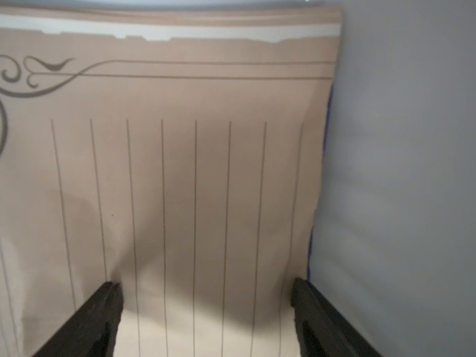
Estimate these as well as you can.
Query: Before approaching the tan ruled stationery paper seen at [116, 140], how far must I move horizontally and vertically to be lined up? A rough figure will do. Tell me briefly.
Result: 1 inch left and 2 inches up, then it's aligned.
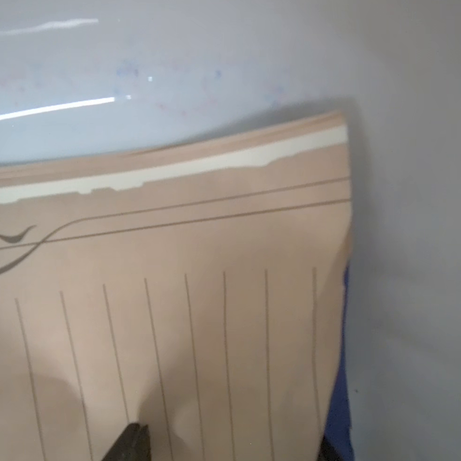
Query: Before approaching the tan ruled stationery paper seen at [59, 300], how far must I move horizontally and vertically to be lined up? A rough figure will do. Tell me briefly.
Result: 2 inches left and 2 inches up, then it's aligned.
